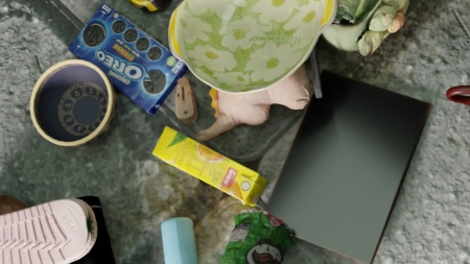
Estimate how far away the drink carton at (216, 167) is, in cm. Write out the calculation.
Edges: (158, 139), (262, 193)
Real size ≈ 14.5 cm
Size in pixels = √((262 - 158)² + (193 - 139)²) = 117 px
Focal length ≈ 960 px
Depth = focal length × real size / size in pixels = 960 × 14.5 / 117 = 119.0 cm
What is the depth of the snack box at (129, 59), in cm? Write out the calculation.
Edges: (86, 24), (172, 92)
Real size ≈ 14.5 cm
Size in pixels = √((172 - 86)² + (92 - 24)²) = 110 px
Depth = focal length × real size / size in pixels = 960 × 14.5 / 110 = 126.5 cm
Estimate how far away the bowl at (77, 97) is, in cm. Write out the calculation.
Edges: (72, 58), (72, 147)
Real size ≈ 11.5 cm
Size in pixels = 147 - 58 = 89 px
Depth = focal length × real size / size in pixels = 960 × 11.5 / 89 = 124.0 cm
